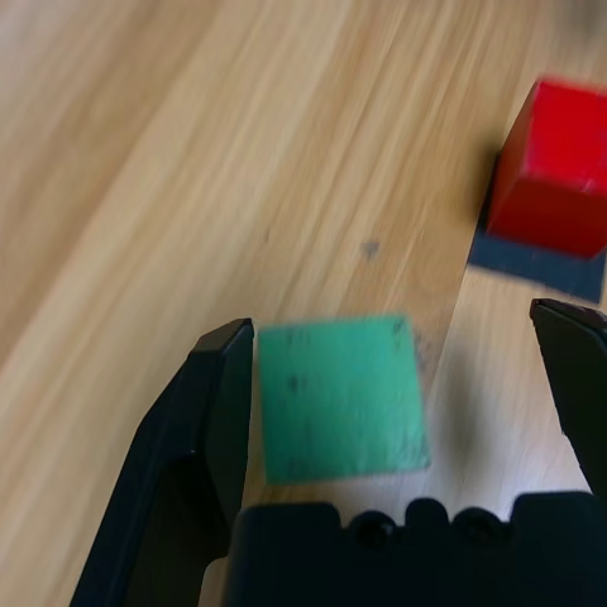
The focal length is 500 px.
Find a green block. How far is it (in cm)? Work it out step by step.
Pixel: (339, 385)
Opposite edges: (262, 407), (418, 390)
Apparent size = √((418 − 262)² + (407 − 390)²) = 157 px
True size ≈ 3.9 cm
Distance from the camera = focal length × true size / apparent size = 500 × 3.9 / 157 = 12.4 cm
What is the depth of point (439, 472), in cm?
15.5
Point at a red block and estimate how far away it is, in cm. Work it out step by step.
Pixel: (576, 165)
Opposite edges: (560, 250), (592, 90)
Apparent size = √((592 − 560)² + (250 − 90)²) = 163 px
True size ≈ 5.3 cm
Distance from the camera = focal length × true size / apparent size = 500 × 5.3 / 163 = 16.3 cm
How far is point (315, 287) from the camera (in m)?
0.178
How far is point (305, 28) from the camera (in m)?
0.225
